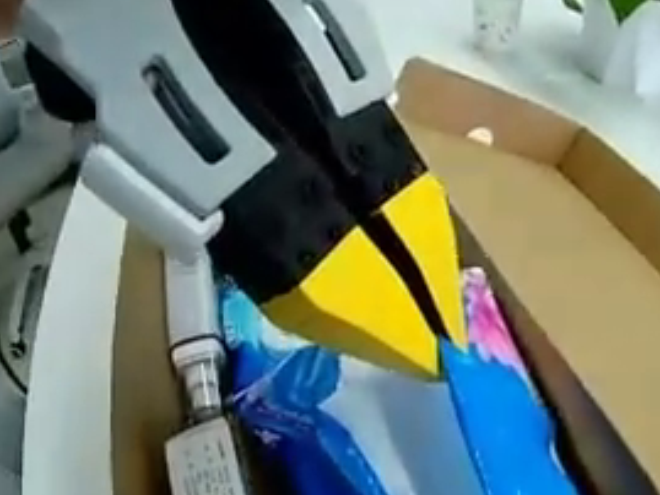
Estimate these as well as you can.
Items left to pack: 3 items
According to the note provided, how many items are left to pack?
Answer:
There are 3 items left to pack.
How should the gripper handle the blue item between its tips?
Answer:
Grip gently and lift slowly
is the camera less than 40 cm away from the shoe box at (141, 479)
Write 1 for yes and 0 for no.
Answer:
1
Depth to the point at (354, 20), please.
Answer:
Approximately 12.7 cm.
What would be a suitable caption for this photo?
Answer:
Yellow-tipped gripper above an open cardboard box
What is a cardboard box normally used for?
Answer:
Storing or transporting items
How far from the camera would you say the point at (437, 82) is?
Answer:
I'd say 31.1 cm.
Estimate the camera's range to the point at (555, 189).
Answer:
It's about 31.8 cm away.
